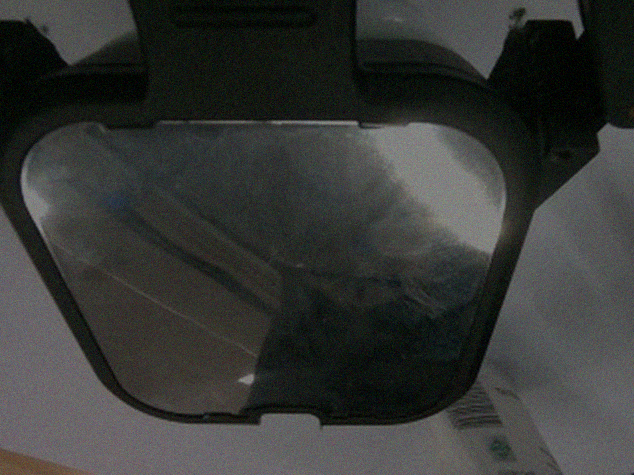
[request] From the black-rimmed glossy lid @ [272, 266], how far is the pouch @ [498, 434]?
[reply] 17.9 centimeters
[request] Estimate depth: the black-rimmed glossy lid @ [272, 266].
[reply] 8.0 centimeters
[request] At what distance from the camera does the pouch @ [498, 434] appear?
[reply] 20.2 centimeters
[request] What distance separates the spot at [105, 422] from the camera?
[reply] 25.3 centimeters
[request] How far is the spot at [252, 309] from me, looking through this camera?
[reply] 8.6 centimeters
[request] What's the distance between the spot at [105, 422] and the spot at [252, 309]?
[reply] 22.1 centimeters
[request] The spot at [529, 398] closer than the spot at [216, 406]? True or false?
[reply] False
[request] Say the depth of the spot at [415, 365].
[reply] 9.3 centimeters
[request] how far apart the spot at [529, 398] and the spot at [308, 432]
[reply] 14.8 centimeters
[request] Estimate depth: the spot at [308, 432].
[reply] 27.8 centimeters
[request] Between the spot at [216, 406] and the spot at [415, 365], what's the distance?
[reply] 4.9 centimeters
